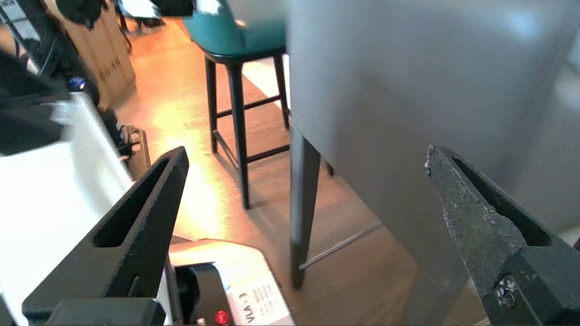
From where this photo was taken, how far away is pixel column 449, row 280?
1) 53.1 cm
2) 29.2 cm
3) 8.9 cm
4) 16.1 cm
2
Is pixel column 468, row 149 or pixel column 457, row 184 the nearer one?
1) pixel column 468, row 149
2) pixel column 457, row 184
2
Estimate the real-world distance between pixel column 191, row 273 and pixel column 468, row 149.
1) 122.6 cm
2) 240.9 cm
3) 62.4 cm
3
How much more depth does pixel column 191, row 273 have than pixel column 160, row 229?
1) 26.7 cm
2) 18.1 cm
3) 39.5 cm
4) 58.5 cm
4
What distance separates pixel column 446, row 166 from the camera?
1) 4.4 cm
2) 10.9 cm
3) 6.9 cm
2
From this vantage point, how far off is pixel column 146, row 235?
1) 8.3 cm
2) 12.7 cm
1
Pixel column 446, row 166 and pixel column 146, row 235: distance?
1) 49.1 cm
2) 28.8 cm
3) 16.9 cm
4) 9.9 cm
4
